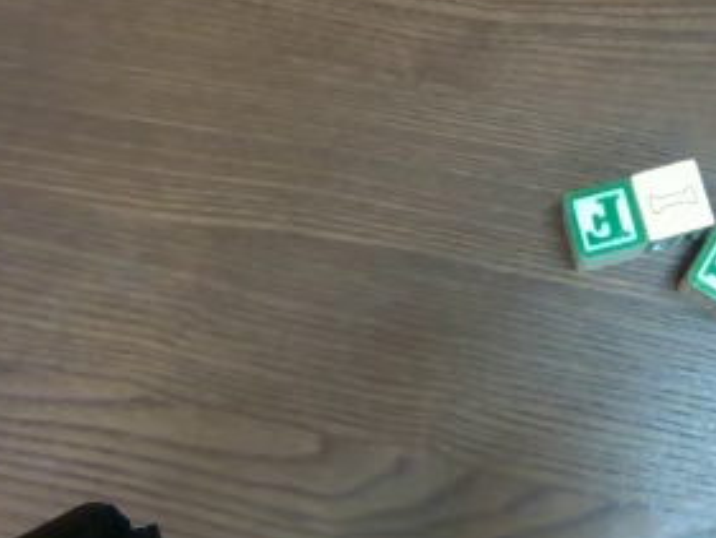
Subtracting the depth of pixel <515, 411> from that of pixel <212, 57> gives 6.5 centimeters.
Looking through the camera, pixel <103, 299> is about 41.8 centimeters away.
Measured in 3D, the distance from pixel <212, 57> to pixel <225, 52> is 0.7 centimeters.
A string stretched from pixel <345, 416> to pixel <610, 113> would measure 18.7 centimeters.
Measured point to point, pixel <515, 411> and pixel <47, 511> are 21.3 centimeters apart.
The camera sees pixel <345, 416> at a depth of 38.2 centimeters.
